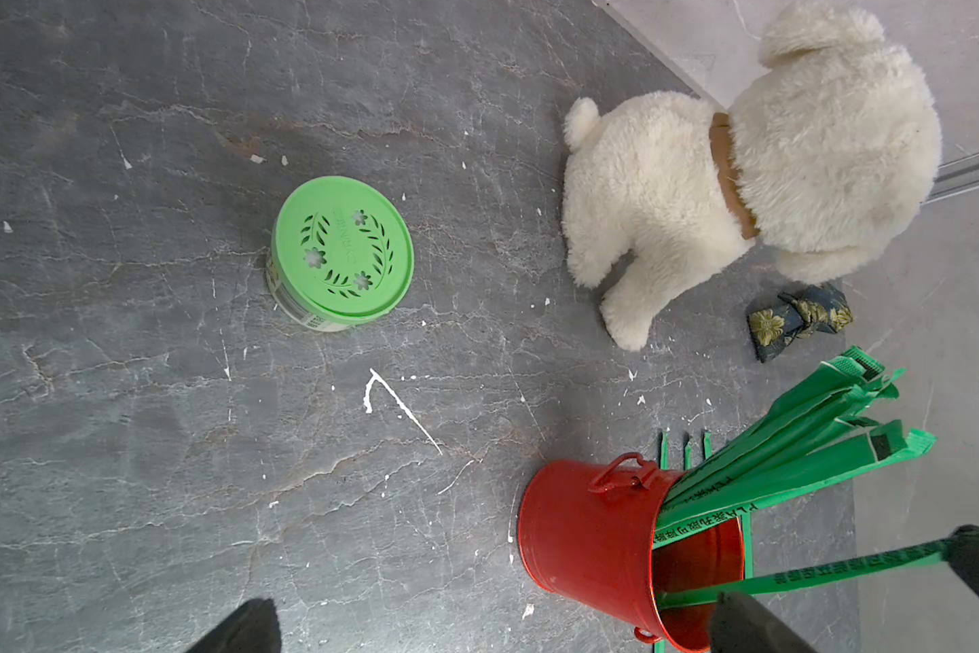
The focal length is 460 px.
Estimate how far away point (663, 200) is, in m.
0.320
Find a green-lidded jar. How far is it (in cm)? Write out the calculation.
Location: (342, 244)
Endpoints: (272, 243), (412, 267)
Span in the image = sqrt((412 - 272)^2 + (267 - 243)^2) = 142 px
True span ≈ 6.7 cm
Depth = focal length * true span / span in the image = 460 * 6.7 / 142 = 21.7 cm
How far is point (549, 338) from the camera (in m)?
0.360
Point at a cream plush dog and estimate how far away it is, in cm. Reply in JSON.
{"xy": [826, 142], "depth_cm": 25.9}
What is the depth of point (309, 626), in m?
0.243
